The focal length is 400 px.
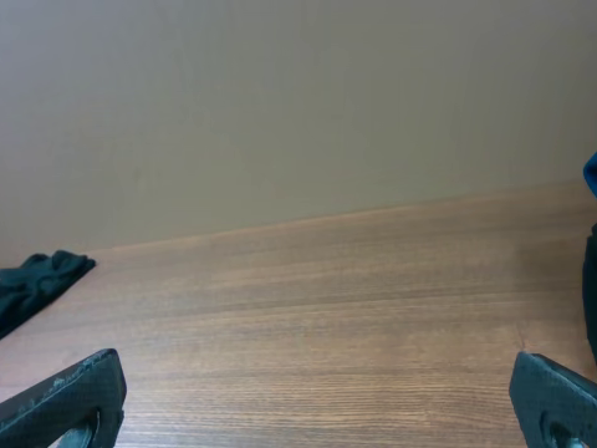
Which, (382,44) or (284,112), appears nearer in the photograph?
(382,44)

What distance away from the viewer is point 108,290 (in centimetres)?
61.2

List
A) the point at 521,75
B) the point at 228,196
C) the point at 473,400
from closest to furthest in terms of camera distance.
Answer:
the point at 473,400, the point at 521,75, the point at 228,196

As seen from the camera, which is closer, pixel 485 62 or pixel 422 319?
pixel 422 319

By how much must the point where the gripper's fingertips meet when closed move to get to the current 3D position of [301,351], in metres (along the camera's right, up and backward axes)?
(-0.003, -0.086, -0.288)

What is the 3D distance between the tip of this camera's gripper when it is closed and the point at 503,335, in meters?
0.296

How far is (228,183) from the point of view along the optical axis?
658 mm

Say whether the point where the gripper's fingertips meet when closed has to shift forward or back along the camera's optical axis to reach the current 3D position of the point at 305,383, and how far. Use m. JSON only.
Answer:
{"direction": "forward", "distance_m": 0.251}

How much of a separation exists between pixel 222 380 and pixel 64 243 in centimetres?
58.2

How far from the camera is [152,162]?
668 millimetres

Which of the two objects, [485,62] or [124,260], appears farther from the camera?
[124,260]

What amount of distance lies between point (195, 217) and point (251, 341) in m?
0.341

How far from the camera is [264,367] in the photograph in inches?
14.86

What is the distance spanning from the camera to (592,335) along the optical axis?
0.296 meters

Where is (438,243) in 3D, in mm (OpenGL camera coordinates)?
(173, -24, -488)

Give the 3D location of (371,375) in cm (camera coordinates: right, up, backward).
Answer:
(6.1, -12.7, -33.4)

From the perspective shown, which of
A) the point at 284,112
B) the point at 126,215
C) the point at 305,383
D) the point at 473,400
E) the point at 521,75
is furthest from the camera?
the point at 126,215

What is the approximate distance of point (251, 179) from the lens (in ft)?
2.119

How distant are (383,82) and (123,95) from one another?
384mm

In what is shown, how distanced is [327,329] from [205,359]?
0.126 metres

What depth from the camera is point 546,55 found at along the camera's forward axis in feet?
1.543

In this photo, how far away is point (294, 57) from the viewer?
0.538m

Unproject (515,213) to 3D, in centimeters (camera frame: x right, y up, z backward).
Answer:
(28.2, 1.4, -50.3)

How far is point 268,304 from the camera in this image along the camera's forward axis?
46.9 cm

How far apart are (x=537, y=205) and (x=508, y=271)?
15.6 cm

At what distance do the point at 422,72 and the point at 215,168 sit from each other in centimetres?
33.9

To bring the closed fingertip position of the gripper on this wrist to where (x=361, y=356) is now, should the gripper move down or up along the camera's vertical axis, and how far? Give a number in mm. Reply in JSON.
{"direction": "down", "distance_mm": 83}
